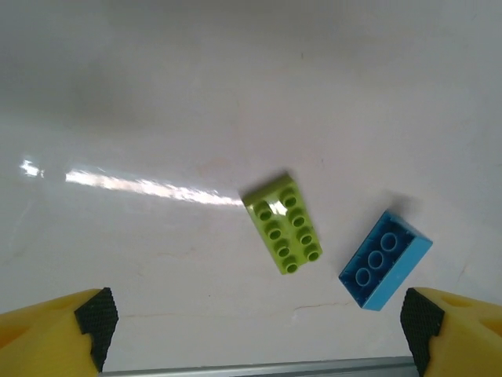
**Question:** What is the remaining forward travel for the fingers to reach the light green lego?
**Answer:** approximately 8.8 centimetres

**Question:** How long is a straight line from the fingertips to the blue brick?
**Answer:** approximately 14.5 centimetres

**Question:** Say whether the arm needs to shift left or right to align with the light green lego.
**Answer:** right

